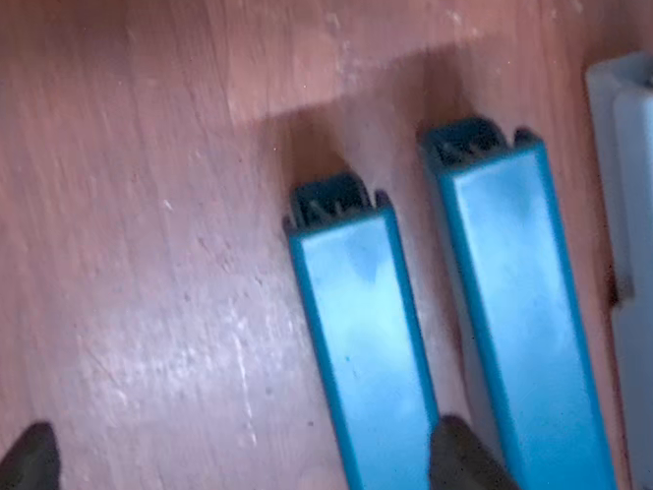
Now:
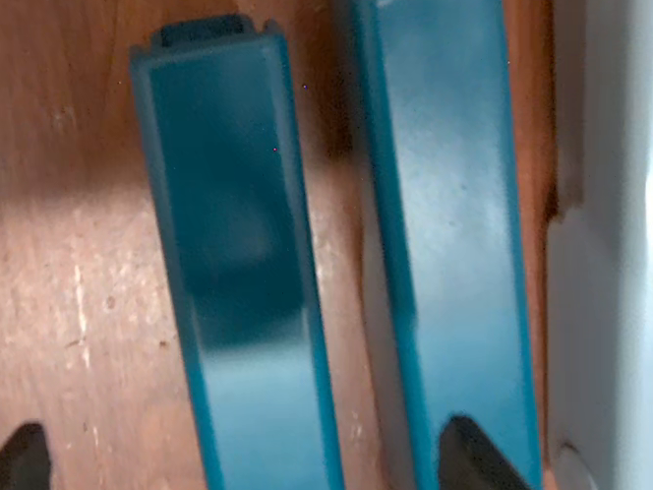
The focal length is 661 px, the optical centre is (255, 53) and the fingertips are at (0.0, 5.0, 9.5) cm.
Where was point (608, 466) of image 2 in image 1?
out of view
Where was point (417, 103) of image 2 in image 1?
[491, 244]
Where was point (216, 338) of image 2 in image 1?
[360, 421]
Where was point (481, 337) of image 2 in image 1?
[562, 412]
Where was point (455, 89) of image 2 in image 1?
[521, 231]
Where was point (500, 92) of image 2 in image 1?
[555, 231]
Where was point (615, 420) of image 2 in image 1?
out of view
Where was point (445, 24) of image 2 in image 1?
[508, 188]
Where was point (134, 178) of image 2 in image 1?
[282, 299]
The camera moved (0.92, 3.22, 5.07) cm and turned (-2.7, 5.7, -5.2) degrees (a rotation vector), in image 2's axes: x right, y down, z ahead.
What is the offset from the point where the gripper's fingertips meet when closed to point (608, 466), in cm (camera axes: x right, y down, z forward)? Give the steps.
In image 1: out of view, so can't triangulate
Depth ~ 14.4 cm
Right of the camera ~ 7.7 cm
Down from the camera ~ 8.4 cm
From the fingertips = (right, down, depth) - fingertips = (7.7, 8.4, 14.4) - (0.0, 5.0, 9.5) = (7.7, 3.4, 4.9) cm
Between the fingers? no
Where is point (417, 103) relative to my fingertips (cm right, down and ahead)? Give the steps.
In image 1: (491, 244)
Lens distortion: small, but non-square pixels can throw off triangulation
Depth ~ 11.6 cm
Right of the camera = (x - centre x) * depth / focal length = (417 - 255) * 11.6 / 661 = 2.8 cm
Down from the camera = (y - centre y) * depth / focal length = (103 - 53) * 11.6 / 661 = 0.9 cm
From the fingertips = (right, down, depth) - fingertips = (2.8, 0.9, 11.6) - (0.0, 5.0, 9.5) = (2.8, -4.1, 2.1) cm
Between the fingers? no
